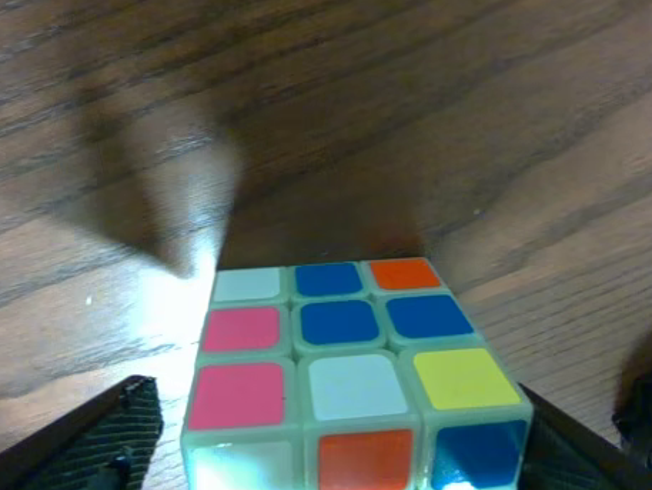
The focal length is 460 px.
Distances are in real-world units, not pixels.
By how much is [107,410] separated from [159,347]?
0.052 metres

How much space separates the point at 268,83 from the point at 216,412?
2.71 inches

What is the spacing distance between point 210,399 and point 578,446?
5.6 cm

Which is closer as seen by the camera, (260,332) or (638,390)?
(260,332)

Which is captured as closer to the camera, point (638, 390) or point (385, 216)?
point (385, 216)

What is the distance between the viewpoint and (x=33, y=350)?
12.1 cm

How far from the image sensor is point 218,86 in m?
0.101

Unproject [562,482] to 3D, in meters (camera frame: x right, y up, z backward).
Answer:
(0.036, -0.036, -0.069)

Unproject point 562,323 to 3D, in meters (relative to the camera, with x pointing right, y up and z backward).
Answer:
(0.071, -0.024, -0.139)

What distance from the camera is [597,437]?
0.069m

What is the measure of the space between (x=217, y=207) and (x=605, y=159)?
100mm

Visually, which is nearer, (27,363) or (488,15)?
(488,15)

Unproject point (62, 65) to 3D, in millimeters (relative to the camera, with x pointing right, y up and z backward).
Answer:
(-55, 38, -96)

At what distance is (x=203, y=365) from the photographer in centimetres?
8.4

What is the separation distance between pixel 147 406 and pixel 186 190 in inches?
1.91

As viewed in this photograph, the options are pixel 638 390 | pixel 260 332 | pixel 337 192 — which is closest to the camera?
pixel 260 332

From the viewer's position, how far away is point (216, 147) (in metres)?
0.106

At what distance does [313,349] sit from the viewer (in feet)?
0.288

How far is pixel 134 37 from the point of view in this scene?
9.6cm

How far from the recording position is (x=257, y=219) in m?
0.114

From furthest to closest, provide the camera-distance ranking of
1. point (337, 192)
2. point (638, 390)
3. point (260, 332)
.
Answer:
point (638, 390) > point (337, 192) > point (260, 332)

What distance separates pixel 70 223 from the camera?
0.358ft

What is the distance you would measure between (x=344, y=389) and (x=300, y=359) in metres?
0.012
